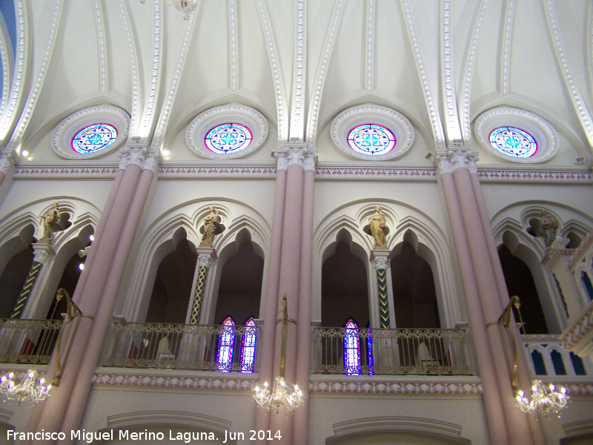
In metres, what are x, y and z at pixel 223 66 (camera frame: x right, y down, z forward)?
(-2.19, -4.68, 15.35)

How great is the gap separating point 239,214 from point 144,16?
663 centimetres

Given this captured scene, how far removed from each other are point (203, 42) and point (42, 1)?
15.0 feet

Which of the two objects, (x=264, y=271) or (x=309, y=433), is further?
(x=264, y=271)

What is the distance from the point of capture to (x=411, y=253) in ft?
51.8

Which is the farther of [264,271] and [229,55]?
[229,55]

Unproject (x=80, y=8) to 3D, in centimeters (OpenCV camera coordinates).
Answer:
(-620, -614, 1470)

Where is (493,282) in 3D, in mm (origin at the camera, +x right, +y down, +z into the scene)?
(3921, 1203, 10203)

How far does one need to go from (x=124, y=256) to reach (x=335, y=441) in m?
5.81

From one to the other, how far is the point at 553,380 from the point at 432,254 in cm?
372

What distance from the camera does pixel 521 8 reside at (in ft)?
46.2

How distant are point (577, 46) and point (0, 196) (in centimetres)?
1591

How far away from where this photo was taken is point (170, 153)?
1439 cm

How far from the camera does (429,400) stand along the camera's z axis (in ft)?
30.3

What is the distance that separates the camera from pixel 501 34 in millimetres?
14414

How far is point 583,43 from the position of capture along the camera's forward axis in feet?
46.2

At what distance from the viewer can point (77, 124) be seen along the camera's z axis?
1529 centimetres

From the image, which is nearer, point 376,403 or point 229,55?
point 376,403

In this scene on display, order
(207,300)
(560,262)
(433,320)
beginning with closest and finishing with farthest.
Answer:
(560,262), (207,300), (433,320)

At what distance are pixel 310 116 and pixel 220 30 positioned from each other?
3869mm

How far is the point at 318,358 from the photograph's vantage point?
988cm

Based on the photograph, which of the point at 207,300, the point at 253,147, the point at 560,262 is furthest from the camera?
the point at 253,147

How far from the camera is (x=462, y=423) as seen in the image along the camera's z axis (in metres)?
8.94
